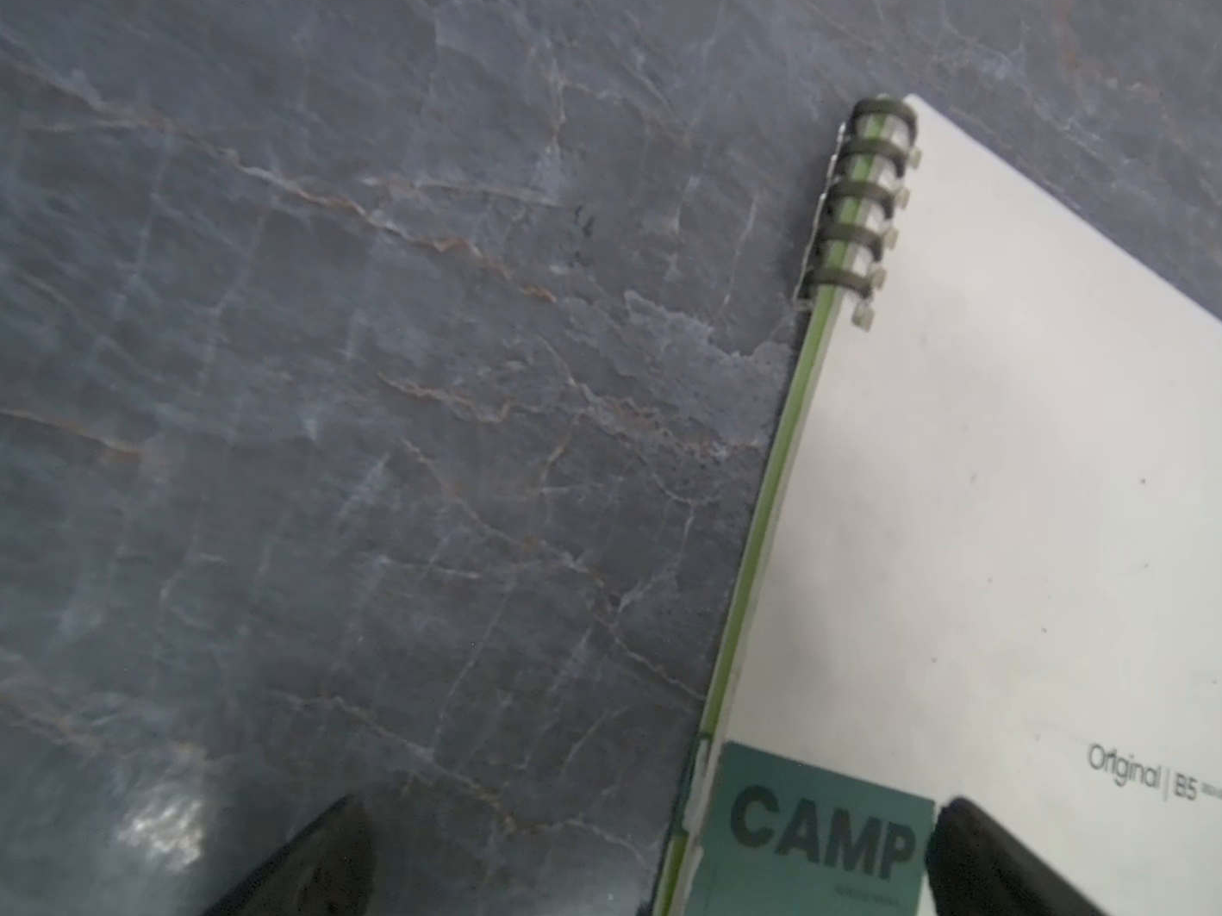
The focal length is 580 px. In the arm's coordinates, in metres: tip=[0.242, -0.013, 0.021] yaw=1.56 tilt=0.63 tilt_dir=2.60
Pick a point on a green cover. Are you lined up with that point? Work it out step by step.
Green cover: pixel (802, 905)
Going straight down, the gripper lands at: (623, 770)
Gap right in the picture: about 0.037 m
Gap up in the picture: about -0.029 m
Picture right, in the arm's axes = (cos(yaw), sin(yaw)) = (cos(1.56), sin(1.56)) = (0.011, 1.000)
Picture up, in the arm's axes = (-sin(yaw), cos(yaw)) = (-1.000, 0.011)
Move = gap right * picture right + gap up * picture up = 0.037 * (0.011, 1.000) + (-0.029) * (-1.000, 0.011) = (0.029, 0.037) m
Target = tip + move = (0.242, -0.013) + (0.029, 0.037) = (0.271, 0.024) m
Length of the move = sqrt(0.029^2 + 0.037^2) = 0.047 m
Lined up (within 0.02 m)? 0.047 >= 0.02, so no
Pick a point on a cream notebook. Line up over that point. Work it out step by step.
Cream notebook: pixel (1020, 610)
Going straight down, the gripper lands at: (623, 770)
Gap right in the picture: about 0.105 m
Gap up in the picture: about 0.024 m
Picture right, in the arm's axes = (cos(yaw), sin(yaw)) = (cos(1.56), sin(1.56)) = (0.011, 1.000)
Picture up, in the arm's axes = (-sin(yaw), cos(yaw)) = (-1.000, 0.011)
Move = gap right * picture right + gap up * picture up = 0.105 * (0.011, 1.000) + 0.024 * (-1.000, 0.011) = (-0.023, 0.105) m
Target = tip + move = (0.242, -0.013) + (-0.023, 0.105) = (0.219, 0.092) m
Length of the move = sqrt((-0.023)^2 + 0.105^2) = 0.107 m
Lined up before the move (within 0.02 m)? 0.107 >= 0.02, so no
